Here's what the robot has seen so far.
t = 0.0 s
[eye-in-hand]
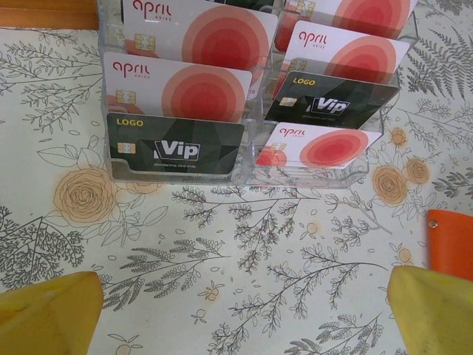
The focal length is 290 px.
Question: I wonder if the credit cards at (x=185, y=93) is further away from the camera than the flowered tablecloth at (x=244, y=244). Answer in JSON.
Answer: {"result": false}

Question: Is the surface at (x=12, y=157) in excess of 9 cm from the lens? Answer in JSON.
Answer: {"result": true}

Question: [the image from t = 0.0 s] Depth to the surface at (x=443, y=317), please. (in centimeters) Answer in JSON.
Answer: {"result_cm": 6.9}

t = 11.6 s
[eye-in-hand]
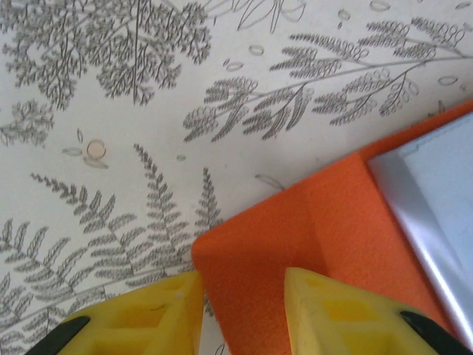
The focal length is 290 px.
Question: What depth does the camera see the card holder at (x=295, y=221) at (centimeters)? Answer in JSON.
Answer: {"result_cm": 10.4}

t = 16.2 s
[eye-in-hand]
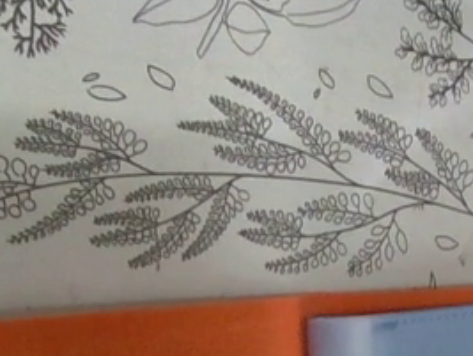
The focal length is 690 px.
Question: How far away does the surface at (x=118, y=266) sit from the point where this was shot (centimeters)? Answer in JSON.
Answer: {"result_cm": 11.7}

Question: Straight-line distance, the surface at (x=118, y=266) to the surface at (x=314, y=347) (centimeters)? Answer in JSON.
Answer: {"result_cm": 3.7}

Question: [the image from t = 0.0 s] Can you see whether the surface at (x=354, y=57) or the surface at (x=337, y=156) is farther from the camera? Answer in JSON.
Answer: {"result": "surface at (x=337, y=156)"}

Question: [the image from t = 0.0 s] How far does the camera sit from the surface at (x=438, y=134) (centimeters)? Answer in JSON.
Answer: {"result_cm": 31.1}

